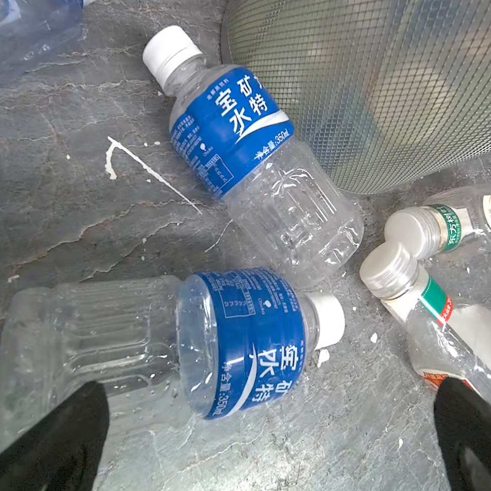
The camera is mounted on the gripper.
1. If someone pokes the left side of the white cap at [171, 47] from the camera's perspective, does it slide farther or closer with respect to the blue-labelled bottle at [258, 169]? Format: JSON
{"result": "closer"}
2. If a crop box centered on the blue-labelled bottle at [258, 169] were slid until it was centered on the white cap at [171, 47], would it slide right or left? Format: JSON
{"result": "left"}
